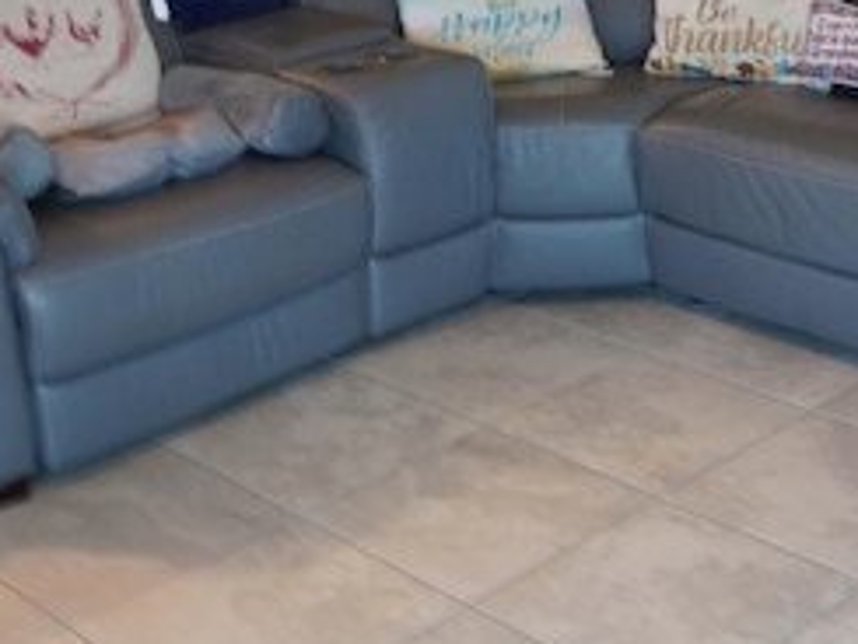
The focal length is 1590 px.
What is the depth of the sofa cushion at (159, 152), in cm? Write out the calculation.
Edge pixels: (54, 176), (238, 133)
Physical size ≈ 35.0 cm
Apparent size = sqrt((238 - 54)^2 + (176 - 133)^2) = 189 px
Depth = focal length * physical size / apparent size = 1590 * 35.0 / 189 = 294.4 cm
